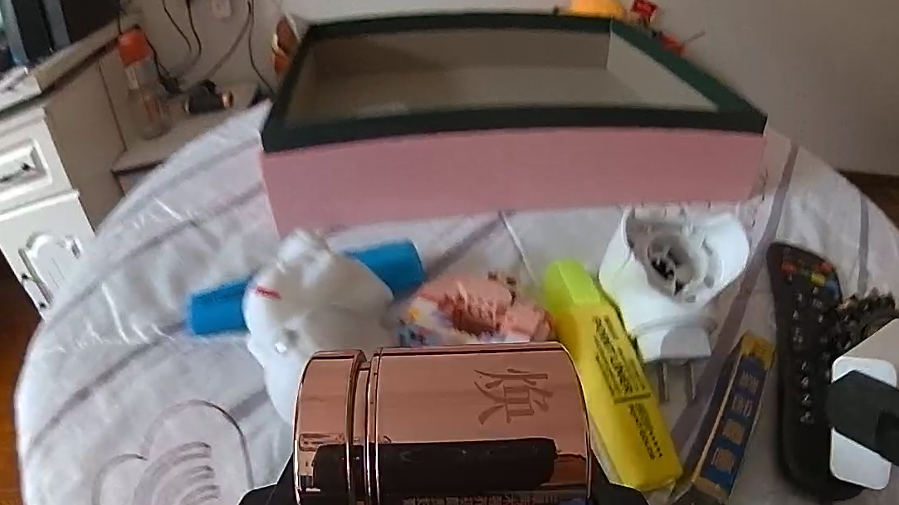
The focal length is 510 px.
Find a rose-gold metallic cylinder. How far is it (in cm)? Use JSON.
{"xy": [429, 453], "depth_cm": 8.3}
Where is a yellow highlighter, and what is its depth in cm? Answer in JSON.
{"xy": [637, 453], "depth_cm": 15.0}
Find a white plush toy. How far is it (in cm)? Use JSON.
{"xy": [314, 299], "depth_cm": 16.1}
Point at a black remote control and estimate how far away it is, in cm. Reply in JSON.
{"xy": [821, 325], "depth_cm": 18.1}
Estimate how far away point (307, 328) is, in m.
0.153
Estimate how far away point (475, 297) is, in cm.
18.4
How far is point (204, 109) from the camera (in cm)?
107.9
